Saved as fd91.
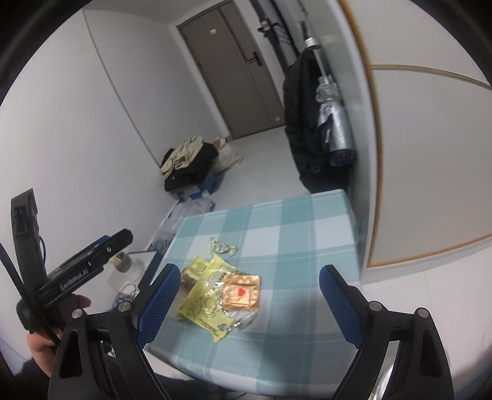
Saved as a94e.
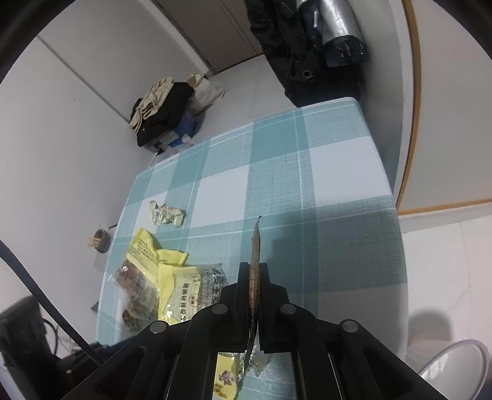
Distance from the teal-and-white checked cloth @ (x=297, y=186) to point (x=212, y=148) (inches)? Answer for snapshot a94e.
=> Approximately 6.2 inches.
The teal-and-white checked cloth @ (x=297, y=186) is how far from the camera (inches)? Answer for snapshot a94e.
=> Approximately 7.0 inches.
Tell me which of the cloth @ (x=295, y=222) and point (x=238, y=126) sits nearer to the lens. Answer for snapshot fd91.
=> The cloth @ (x=295, y=222).
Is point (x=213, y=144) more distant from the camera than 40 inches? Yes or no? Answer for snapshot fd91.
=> Yes.
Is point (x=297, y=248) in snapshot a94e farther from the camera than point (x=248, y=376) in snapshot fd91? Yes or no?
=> No.
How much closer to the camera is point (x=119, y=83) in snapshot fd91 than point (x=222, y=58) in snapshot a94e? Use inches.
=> 39.0 inches.
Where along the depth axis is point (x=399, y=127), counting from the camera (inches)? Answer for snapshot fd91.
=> Approximately 8.9 inches.
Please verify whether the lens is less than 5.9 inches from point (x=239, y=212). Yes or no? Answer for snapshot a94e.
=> No.
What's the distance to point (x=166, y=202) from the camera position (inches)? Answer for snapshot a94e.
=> Approximately 11.0 inches.
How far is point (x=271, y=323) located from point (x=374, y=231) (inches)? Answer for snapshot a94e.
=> Approximately 4.1 inches.
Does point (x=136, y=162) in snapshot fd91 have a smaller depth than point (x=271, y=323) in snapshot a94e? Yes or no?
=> No.
